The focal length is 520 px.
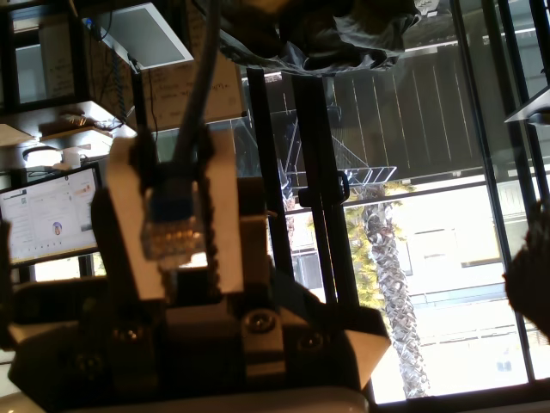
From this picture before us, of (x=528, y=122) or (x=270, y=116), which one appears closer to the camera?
(x=528, y=122)

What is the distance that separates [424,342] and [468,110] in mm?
1093

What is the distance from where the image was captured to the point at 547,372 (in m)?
2.145

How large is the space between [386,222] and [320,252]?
373mm

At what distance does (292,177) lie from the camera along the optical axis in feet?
8.238

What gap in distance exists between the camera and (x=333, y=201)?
2.405 m

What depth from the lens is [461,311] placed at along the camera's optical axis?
7.830ft

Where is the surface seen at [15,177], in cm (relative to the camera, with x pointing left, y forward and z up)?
(107.7, 221.1, 13.5)

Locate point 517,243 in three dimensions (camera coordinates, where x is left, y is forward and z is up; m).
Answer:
(-1.078, 2.323, -0.146)

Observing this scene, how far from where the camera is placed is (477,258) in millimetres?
2378

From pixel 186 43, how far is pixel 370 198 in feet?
3.825

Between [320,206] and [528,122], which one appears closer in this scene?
[528,122]

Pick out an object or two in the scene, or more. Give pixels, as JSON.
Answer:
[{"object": "plug", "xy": [174, 225]}]

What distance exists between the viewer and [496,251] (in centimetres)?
235.3

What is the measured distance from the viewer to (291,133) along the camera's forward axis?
2.444 meters

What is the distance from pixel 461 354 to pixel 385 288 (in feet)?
1.428

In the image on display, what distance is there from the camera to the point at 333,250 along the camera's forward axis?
2.401m

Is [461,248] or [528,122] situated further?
[461,248]
